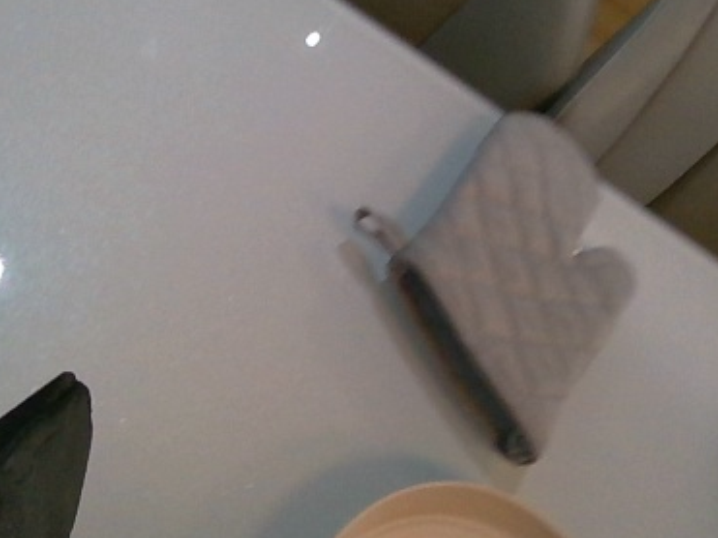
Looking through the camera, the surface at (360, 146) is about 53 cm away.
In camera coordinates, the surface at (53, 298) has a depth of 36 cm.
Looking through the camera, the surface at (411, 388) is about 45 cm away.
Of the surface at (657, 237) and the surface at (511, 508), the one in front from the camera's view is the surface at (511, 508).
From the viewpoint of this photo, the surface at (208, 504) is 35 cm away.
The surface at (434, 480) is at a depth of 43 cm.
